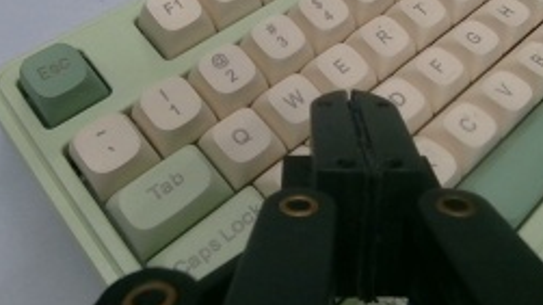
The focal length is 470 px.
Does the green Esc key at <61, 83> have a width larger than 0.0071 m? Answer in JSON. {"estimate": true}
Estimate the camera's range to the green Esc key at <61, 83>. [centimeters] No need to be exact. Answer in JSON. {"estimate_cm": 13}
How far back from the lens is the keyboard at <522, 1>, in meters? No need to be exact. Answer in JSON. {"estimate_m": 0.17}
